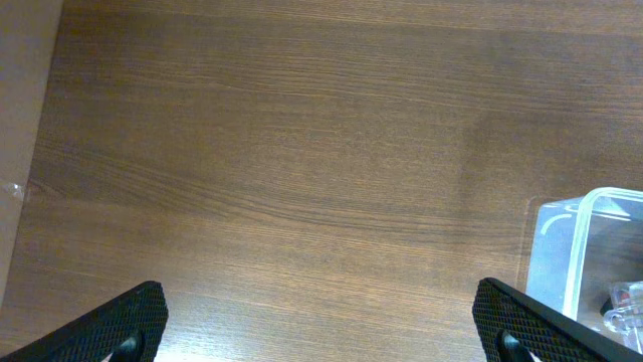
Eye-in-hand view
Q: Depth of point [610, 159] from the viewer?
A) 11.6 cm
B) 37.7 cm
C) 20.9 cm
A: B
Q: Let me check the distance from point [347, 204] to point [610, 159].
A) 31.2 cm
B) 63.1 cm
A: A
Q: Point [185, 197] is how far from the camera?
A) 74.9 cm
B) 43.1 cm
C) 130.2 cm
D) 24.8 cm
A: B
Q: How far away does point [264, 157] sit from the point where this was shot?
A) 42.5 cm
B) 68.7 cm
A: A
Q: What's the depth to point [347, 204]?
A) 57.8 cm
B) 40.6 cm
A: B
Q: From the camera, how far is point [270, 89]?
A) 171.3 cm
B) 340.1 cm
C) 86.3 cm
D) 43.5 cm
A: D
Q: How long would a straight line from point [566, 26] to point [270, 89] be?
A) 38.0 cm
B) 19.7 cm
A: A
